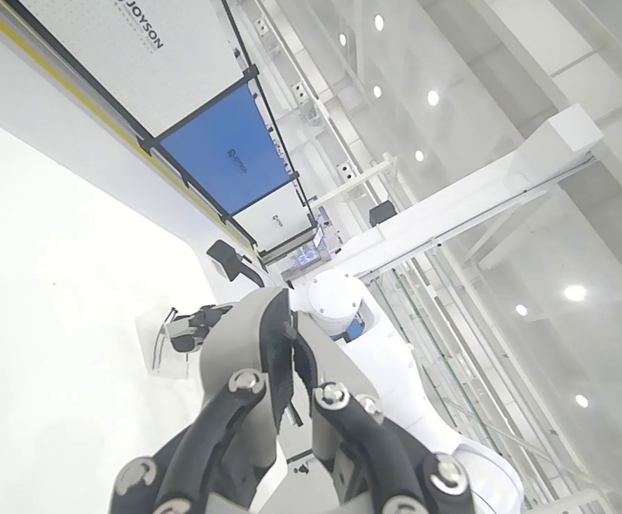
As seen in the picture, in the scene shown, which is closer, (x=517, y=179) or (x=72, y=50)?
(x=72, y=50)

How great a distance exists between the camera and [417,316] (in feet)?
14.887

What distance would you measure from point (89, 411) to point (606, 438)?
494.5 cm

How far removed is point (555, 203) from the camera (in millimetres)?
3314

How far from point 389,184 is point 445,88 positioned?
118.8 cm

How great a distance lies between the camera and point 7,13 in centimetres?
134.4

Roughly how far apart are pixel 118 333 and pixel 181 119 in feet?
5.926

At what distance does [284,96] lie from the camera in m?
4.527

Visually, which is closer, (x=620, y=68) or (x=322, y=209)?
(x=620, y=68)

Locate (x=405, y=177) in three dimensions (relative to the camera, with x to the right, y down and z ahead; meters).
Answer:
(1.276, -1.036, 4.575)

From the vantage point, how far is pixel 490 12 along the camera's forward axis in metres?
3.146

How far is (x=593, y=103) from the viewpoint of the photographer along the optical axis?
2789mm

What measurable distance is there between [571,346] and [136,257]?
14.521 ft

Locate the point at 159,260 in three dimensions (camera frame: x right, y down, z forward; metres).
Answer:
(-0.285, 0.011, 0.562)

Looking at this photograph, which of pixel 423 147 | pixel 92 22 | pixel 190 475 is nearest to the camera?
pixel 190 475

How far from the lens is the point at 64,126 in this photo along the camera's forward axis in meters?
1.286

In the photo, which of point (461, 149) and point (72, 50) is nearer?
point (72, 50)

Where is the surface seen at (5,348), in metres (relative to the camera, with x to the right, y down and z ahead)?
(-0.262, 0.078, 0.237)

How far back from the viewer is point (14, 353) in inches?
9.47

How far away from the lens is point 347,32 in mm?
4570

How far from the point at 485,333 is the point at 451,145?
2.464m

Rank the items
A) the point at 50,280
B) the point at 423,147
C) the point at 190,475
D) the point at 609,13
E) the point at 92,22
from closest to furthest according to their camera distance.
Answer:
the point at 190,475, the point at 50,280, the point at 92,22, the point at 609,13, the point at 423,147

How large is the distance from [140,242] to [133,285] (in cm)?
10.7
